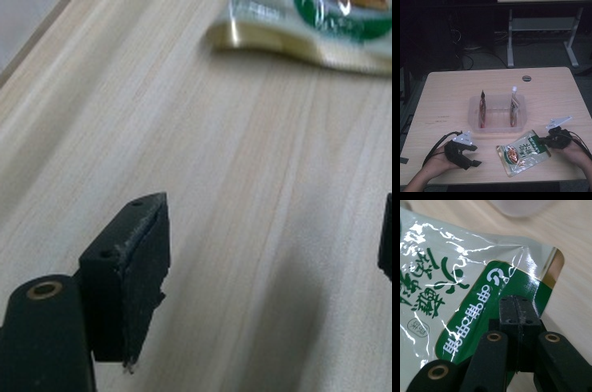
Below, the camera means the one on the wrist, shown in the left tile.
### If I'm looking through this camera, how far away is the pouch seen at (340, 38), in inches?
approx. 6.2 in

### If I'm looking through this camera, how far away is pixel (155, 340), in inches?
approx. 4.5 in

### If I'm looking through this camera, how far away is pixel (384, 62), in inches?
approx. 6.2 in

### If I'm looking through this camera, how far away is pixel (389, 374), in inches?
approx. 4.4 in

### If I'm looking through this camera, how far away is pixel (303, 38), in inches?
approx. 6.0 in

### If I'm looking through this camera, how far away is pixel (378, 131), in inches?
approx. 5.7 in

